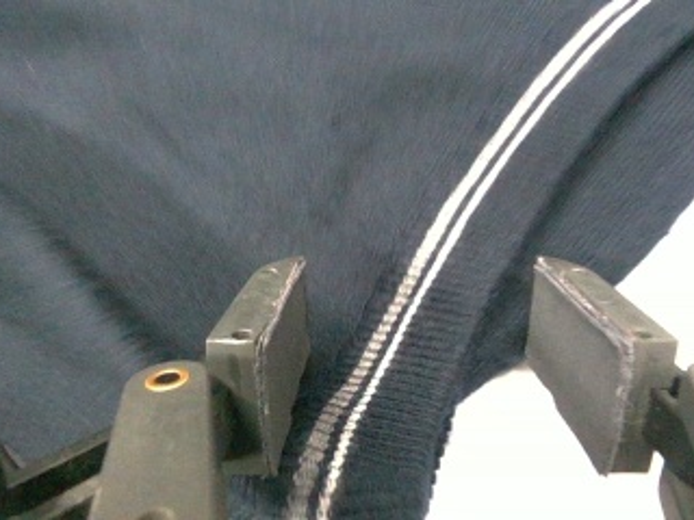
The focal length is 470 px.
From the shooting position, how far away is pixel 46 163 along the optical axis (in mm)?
178

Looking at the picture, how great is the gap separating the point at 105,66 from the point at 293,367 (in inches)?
6.32

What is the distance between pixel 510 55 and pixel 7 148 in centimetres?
18.2

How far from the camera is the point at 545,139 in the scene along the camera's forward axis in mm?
111

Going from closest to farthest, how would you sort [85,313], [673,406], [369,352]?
[673,406]
[369,352]
[85,313]

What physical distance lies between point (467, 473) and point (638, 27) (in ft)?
0.410

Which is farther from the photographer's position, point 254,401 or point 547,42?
point 547,42

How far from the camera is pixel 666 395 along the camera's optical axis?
0.064 meters

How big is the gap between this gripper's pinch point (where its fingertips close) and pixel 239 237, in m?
0.058

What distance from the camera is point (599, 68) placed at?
0.374ft

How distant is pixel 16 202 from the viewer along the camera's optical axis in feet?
0.584

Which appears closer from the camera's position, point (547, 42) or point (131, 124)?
point (547, 42)

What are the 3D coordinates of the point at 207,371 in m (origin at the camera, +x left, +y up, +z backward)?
(0.020, -0.016, -0.070)

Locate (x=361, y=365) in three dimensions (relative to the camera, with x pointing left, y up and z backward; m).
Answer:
(-0.003, -0.022, -0.101)

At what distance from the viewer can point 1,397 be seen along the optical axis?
0.143 meters

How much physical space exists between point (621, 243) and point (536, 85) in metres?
0.046

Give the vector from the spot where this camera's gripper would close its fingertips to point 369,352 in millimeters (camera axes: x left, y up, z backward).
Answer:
(11, -11, 10)

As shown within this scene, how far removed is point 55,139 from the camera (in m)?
0.179

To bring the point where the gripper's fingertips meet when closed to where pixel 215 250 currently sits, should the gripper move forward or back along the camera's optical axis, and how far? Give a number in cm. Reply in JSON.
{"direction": "forward", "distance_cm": 3.0}

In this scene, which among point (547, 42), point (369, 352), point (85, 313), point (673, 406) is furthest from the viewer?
point (85, 313)

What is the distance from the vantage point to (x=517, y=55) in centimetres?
12.7

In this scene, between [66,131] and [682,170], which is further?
[66,131]

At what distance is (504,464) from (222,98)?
14.8cm

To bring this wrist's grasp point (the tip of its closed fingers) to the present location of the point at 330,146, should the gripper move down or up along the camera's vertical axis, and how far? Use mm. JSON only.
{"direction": "up", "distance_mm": 43}

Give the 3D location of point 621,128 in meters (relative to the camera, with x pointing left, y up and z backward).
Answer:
(-0.070, 0.033, -0.114)

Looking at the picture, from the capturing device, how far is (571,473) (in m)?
0.117
